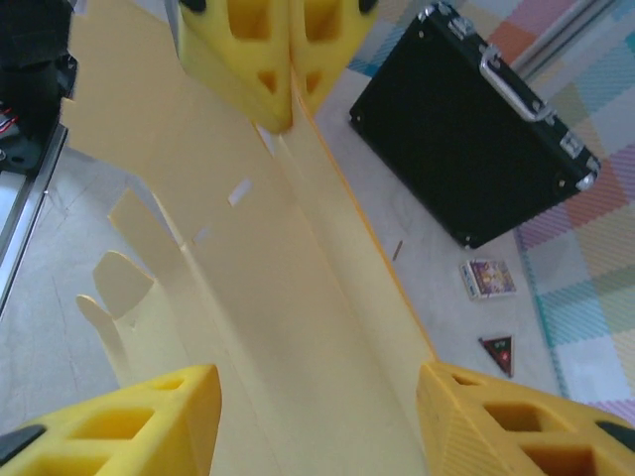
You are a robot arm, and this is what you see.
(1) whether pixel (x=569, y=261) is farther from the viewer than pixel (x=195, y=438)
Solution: yep
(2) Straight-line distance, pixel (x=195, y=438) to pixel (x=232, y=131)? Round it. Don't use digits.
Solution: twelve centimetres
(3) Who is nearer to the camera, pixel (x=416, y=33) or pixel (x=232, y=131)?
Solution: pixel (x=232, y=131)
